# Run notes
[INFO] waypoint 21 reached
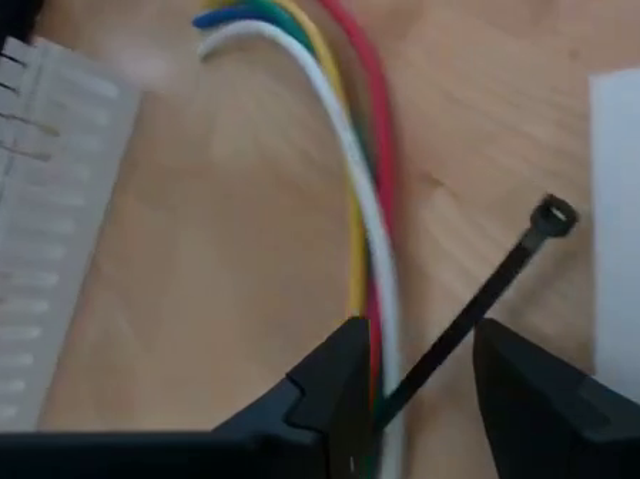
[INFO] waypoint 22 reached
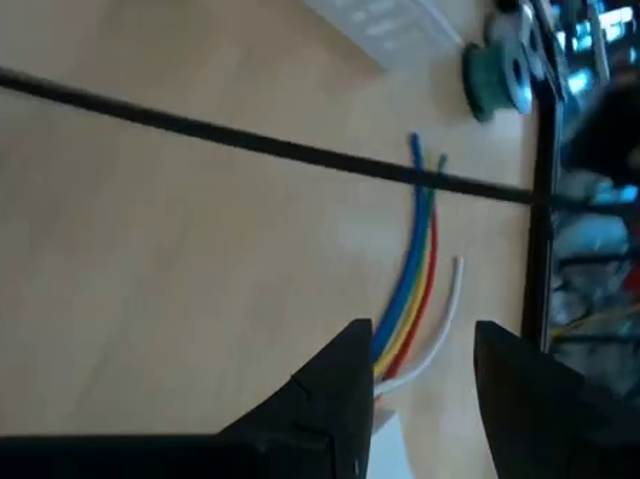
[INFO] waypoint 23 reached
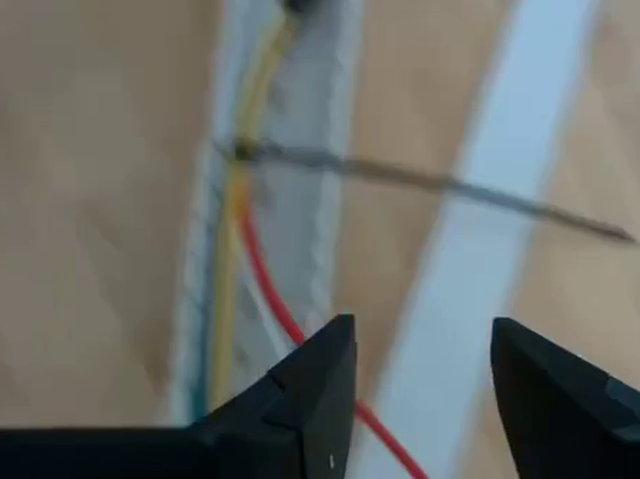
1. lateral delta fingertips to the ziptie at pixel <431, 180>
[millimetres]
20 to the right
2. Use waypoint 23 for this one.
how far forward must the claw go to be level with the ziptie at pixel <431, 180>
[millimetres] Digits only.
161
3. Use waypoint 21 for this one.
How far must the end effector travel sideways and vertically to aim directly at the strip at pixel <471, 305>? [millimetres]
11 to the right; 8 up
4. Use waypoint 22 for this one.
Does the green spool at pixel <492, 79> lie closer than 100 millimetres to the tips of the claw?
nope
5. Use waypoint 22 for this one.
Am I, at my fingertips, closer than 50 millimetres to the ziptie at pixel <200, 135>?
nope
